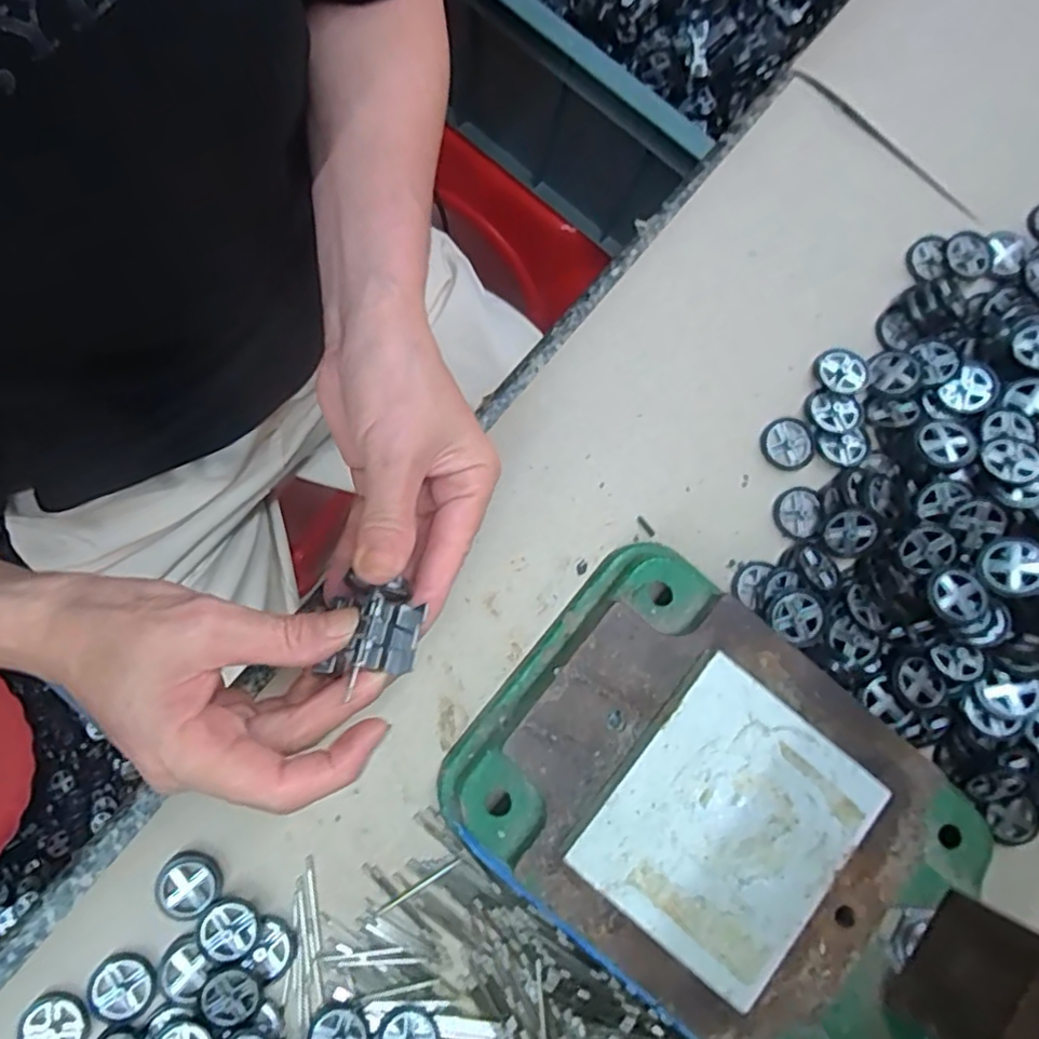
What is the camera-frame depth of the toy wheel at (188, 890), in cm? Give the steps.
Opposite edges: (189, 850), (189, 921)
Physical size across the line of sight ≈ 3.2 cm
Size in pixels = 921 - 850 = 71 px
Focal length ≈ 660 px
Distance = focal length * physical size / size in pixels = 660 * 3.2 / 71 = 29.7 cm
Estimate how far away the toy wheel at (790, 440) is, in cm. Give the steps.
Opposite edges: (759, 443), (813, 443)
Physical size across the line of sight ≈ 2.8 cm
Size in pixels = 813 - 759 = 54 px
Distance = focal length * physical size / size in pixels = 660 * 2.8 / 54 = 34.2 cm
